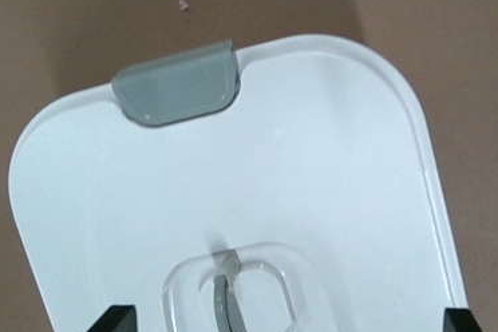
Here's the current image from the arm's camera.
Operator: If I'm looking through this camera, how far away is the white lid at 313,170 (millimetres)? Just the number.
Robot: 265
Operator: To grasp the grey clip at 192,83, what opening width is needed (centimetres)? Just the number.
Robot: 3.2
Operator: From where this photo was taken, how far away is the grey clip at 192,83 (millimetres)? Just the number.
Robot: 255
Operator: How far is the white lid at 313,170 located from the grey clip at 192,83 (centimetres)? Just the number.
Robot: 7.4
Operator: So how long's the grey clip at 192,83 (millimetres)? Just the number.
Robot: 63
